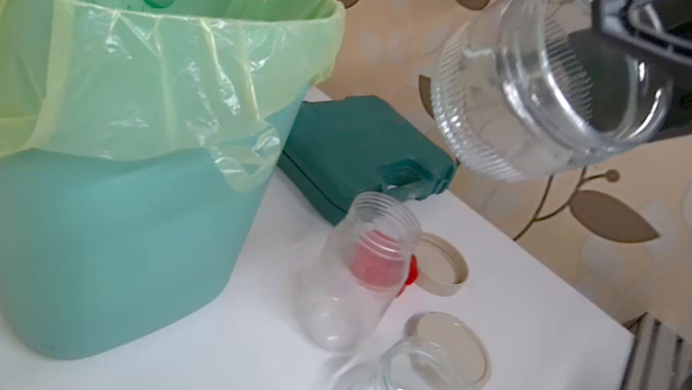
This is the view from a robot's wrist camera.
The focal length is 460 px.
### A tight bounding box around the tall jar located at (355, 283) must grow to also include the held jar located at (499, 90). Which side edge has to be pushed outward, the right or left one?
Right.

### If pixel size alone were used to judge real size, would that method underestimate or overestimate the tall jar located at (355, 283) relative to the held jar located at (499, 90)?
Underestimate.

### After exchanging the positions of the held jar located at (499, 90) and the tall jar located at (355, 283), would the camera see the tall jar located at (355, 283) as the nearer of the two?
Yes.

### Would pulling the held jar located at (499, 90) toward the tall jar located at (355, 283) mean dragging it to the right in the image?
No.

